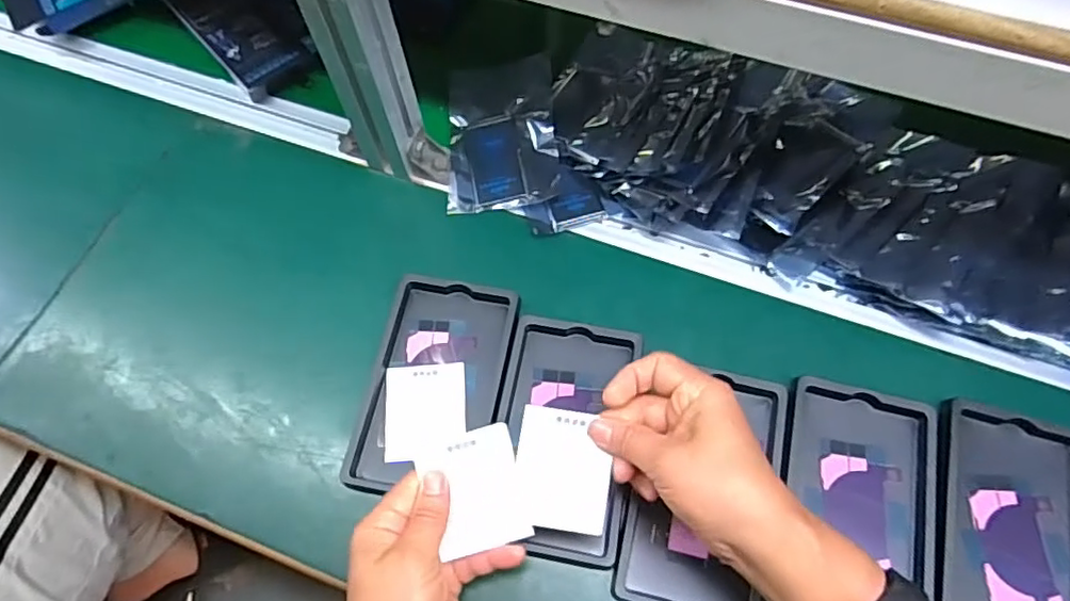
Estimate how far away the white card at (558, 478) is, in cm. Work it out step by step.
Edge pixels: (564, 409), (564, 531)
Physical span ≈ 7.2 cm
Apparent span = 531 − 409 = 122 px
Focal length ≈ 640 px
Distance = focal length × physical span / apparent span = 640 × 7.2 / 122 = 37.8 cm
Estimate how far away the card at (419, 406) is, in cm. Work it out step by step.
Edge pixels: (416, 365), (416, 460)
Physical span ≈ 6.8 cm
Apparent span = 460 − 365 = 95 px
Distance = focal length × physical span / apparent span = 640 × 6.8 / 95 = 45.8 cm
